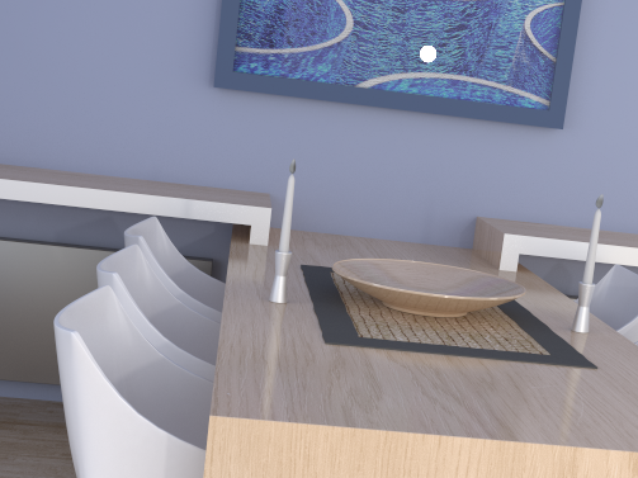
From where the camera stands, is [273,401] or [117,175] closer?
[273,401]

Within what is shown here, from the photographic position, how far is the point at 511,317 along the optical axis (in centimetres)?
285

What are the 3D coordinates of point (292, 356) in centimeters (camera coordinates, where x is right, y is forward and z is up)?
(-5, 220, -23)

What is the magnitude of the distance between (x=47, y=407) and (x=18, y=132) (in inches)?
38.5

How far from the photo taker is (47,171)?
3.92 m

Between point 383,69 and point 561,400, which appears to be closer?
point 561,400

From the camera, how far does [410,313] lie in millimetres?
2758

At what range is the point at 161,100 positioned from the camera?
400 cm

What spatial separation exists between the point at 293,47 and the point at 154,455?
89.0 inches

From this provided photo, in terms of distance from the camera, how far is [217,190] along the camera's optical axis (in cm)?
395

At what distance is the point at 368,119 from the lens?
4.05m

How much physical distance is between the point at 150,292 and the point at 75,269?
1156 mm

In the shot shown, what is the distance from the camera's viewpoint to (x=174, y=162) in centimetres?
403

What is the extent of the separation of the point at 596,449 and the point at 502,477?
0.53 feet

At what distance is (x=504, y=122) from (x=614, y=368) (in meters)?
1.74

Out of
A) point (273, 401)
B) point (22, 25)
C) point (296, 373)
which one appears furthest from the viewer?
point (22, 25)

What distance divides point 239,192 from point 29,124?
0.76 metres

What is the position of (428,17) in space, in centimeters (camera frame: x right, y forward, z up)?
(38, 394, 77)

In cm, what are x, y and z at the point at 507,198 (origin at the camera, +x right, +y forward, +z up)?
(70, 412, 15)

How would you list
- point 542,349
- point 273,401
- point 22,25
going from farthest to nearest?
point 22,25
point 542,349
point 273,401

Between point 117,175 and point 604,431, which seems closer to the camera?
point 604,431

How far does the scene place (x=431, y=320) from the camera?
8.89ft

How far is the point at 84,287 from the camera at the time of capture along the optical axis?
3.99 metres
